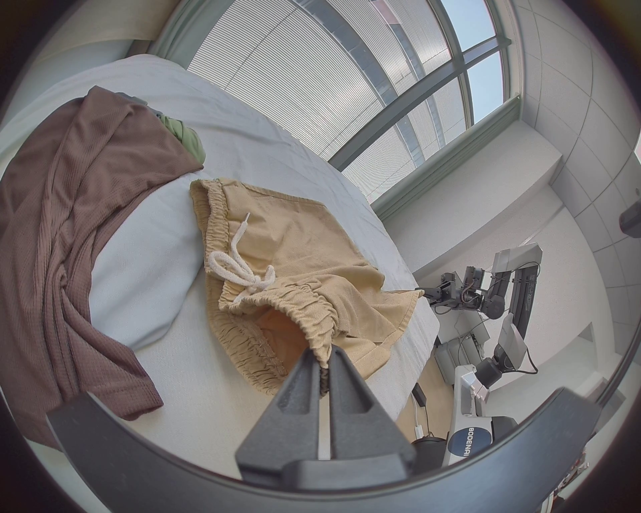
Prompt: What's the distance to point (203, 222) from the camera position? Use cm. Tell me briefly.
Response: Point (203, 222) has a depth from the camera of 18.1 centimetres.

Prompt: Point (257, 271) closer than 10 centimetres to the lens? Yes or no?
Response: no

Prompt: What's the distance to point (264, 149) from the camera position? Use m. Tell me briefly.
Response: Point (264, 149) sits 0.497 metres from the camera.

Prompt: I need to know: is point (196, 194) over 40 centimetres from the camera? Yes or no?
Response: no

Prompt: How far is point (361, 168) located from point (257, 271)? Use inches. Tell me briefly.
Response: The distance separating point (361, 168) and point (257, 271) is roughly 66.5 inches.

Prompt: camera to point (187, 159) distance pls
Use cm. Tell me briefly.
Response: In camera coordinates, point (187, 159) has a depth of 19.2 centimetres.

